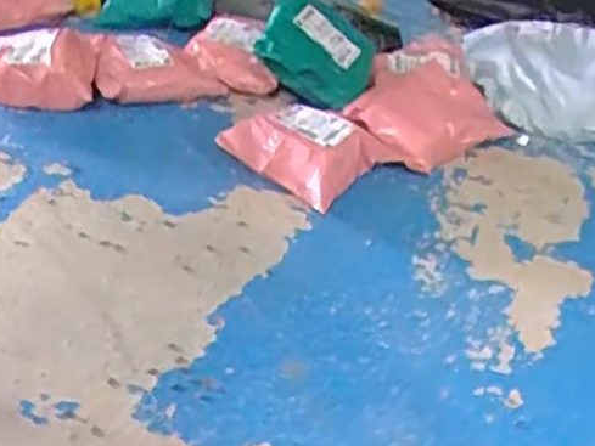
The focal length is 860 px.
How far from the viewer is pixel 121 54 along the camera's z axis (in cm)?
150.2

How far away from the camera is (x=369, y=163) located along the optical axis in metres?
1.42

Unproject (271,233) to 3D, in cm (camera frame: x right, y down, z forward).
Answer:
(-3.7, 1.6, 125.6)

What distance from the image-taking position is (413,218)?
1328mm

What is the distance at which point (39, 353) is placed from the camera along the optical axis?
3.373ft

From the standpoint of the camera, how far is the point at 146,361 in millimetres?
1028

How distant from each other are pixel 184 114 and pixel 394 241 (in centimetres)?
47.1

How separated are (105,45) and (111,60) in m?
0.05

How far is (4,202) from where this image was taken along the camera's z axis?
124.6 centimetres

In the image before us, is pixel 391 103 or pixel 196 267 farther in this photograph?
pixel 391 103

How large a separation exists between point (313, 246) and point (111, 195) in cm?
34.8

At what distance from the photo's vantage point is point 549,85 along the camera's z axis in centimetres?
163.1

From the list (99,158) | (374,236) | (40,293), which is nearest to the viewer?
(40,293)

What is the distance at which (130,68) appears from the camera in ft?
4.86

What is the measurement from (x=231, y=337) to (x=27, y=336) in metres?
0.25

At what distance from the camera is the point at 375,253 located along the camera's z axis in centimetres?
123.6

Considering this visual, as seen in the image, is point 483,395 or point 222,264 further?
point 222,264

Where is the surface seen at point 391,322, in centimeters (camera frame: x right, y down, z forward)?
(11.9, 12.7, 111.1)

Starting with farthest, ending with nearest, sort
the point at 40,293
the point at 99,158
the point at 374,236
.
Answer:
the point at 99,158
the point at 374,236
the point at 40,293

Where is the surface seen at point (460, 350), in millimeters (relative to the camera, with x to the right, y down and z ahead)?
(209, 164, 1131)

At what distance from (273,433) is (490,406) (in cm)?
26.4

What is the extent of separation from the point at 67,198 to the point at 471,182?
24.82 inches

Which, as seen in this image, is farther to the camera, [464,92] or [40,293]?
[464,92]
